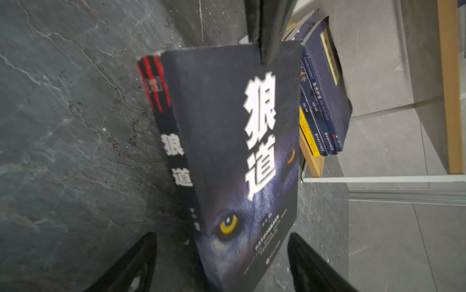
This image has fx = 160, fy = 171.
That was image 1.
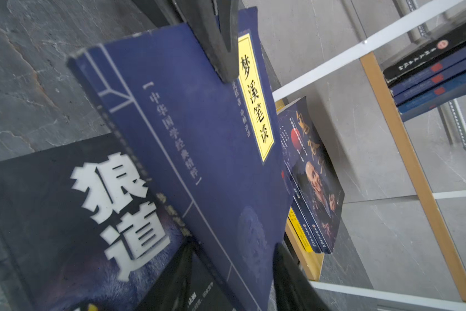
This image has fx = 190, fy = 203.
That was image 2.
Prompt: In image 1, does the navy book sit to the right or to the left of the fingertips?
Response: right

